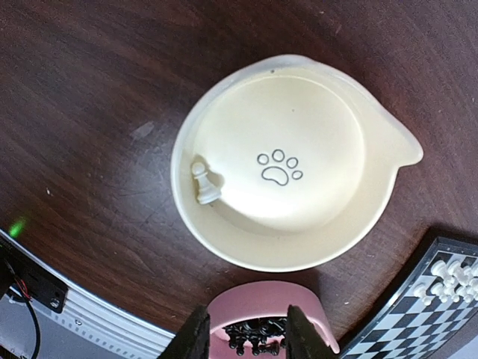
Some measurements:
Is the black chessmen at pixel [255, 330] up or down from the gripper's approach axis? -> down
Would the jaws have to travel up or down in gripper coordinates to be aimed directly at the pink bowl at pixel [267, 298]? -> down
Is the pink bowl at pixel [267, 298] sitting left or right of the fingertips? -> right
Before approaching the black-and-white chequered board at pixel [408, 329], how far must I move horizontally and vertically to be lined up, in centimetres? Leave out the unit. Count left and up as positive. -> (-22.1, -19.7)
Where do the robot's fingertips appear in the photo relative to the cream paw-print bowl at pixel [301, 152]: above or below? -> below
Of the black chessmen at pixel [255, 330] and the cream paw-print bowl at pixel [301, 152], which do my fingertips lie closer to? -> cream paw-print bowl
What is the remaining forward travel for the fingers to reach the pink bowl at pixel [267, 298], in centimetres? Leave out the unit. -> 7.4
